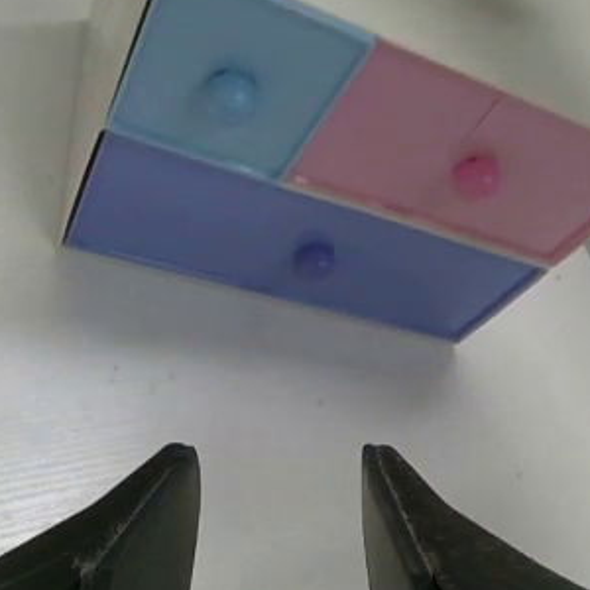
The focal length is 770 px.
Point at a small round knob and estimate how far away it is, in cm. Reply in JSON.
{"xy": [231, 93], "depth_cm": 27.8}
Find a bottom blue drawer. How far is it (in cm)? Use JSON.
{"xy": [156, 207], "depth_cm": 33.4}
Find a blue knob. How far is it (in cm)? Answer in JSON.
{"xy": [313, 260], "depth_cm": 37.1}
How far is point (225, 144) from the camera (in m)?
0.308
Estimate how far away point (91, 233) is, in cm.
34.5
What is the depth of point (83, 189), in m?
0.322
